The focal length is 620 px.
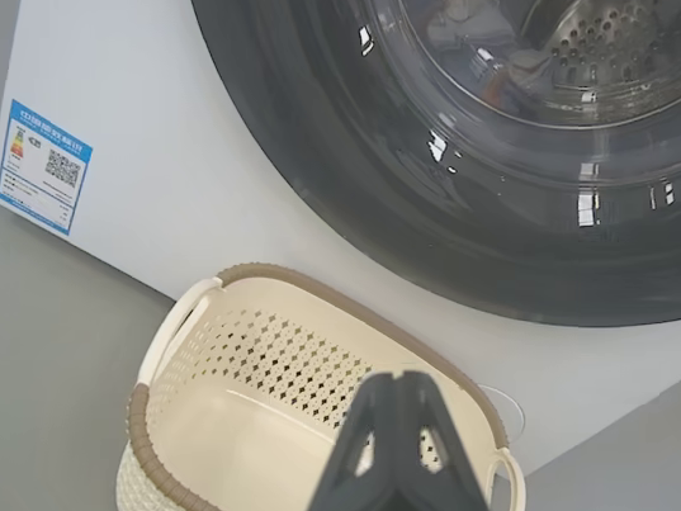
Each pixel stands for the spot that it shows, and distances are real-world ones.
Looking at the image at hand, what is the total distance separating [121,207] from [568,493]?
55.5 centimetres

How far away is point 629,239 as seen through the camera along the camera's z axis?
38.3cm

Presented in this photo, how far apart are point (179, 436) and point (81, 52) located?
300mm

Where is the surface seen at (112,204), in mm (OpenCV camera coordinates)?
(-184, -40, 532)

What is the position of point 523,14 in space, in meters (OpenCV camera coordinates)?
(0.112, -0.149, 0.378)

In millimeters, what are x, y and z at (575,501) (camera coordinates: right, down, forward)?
(266, 282, 674)

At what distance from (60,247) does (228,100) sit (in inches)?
9.82

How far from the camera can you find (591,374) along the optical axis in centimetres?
51.4

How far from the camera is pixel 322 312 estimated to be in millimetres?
526

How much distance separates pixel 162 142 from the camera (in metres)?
0.481

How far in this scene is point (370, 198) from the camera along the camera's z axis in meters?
0.419

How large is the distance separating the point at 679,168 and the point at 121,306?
0.468 m

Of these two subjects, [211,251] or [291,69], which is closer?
[291,69]

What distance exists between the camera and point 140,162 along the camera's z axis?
19.65 inches

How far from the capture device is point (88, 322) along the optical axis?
21.90 inches

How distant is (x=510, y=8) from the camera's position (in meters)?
0.379

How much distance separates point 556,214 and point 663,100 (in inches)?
3.86

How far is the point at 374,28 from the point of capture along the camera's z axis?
15.42 inches

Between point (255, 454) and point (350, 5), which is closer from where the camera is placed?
point (350, 5)

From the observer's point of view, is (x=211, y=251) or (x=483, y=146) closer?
(x=483, y=146)

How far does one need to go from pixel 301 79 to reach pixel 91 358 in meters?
0.302
